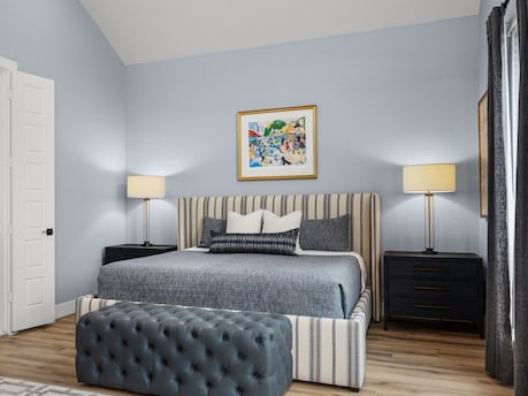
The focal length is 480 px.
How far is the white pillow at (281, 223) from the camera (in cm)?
463.3
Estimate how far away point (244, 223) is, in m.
4.785
